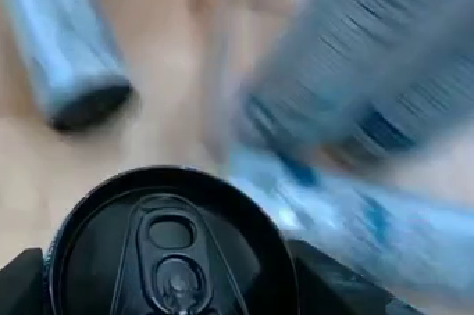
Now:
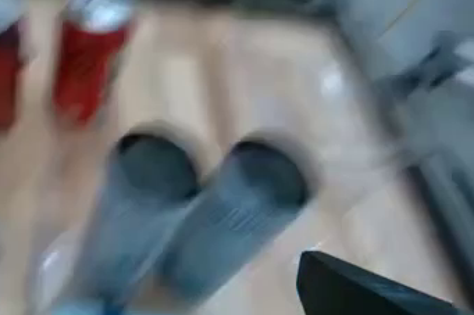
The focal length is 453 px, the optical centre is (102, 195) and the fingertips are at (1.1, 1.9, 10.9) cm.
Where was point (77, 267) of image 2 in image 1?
[240, 110]
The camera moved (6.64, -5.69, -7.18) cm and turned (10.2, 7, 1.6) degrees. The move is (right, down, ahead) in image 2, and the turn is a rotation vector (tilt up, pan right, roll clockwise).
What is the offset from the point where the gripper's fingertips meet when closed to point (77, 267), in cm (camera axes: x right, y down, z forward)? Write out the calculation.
Same point in image 1: (240, 110)
Lens distortion: small
With the camera's turn undone = (240, 110) rotated by (-10.2, -7, -1.6) degrees = (178, 190)
Disparity in x = 178 - 77 = 101 px
Pixels from centre = 178 - 102 = 76 px
Depth = (focal length · move right - pixels from centre · move ahead) / disparity = (453 · 6.64 - 76 · (-7.18)) / 101 = (3007.92 - (-545.68)) / 101 = 3553.6 / 101 = 35.2 cm
Right of the camera = (x - centre x) · depth / focal length = (77 - 102) · 35.2 / 453 = -1.9 cm
Down from the camera = (y - centre y) · depth / focal length = (267 - 195) · 35.2 / 453 = 5.6 cm
From the fingertips = (right, down, depth) - fingertips = (-1.9, 5.6, 35.2) - (1.1, 1.9, 10.9) = (-3.0, 3.7, 24.3) cm
Would the fingertips close on that exact spot? no
